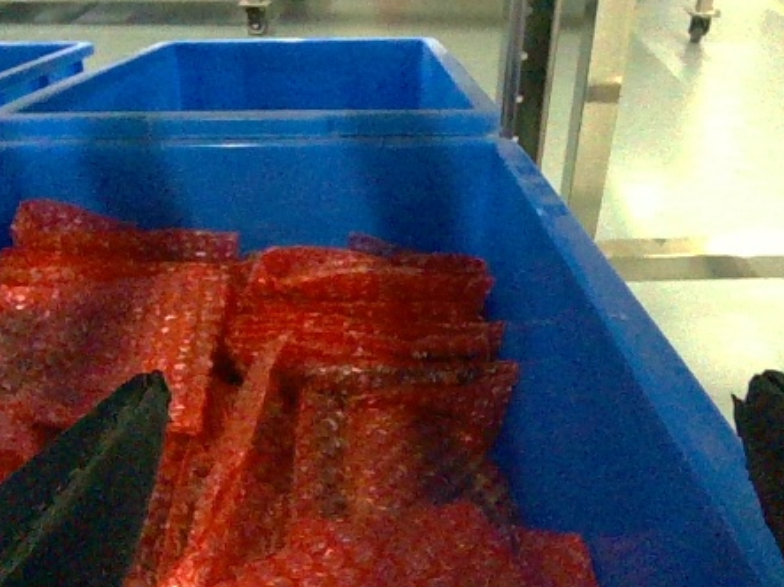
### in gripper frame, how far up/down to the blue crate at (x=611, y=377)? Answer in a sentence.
Move 0.088 m down.

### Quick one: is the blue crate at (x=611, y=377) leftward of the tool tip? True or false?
False.

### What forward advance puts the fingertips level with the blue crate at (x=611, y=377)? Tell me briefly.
0.102 m forward.

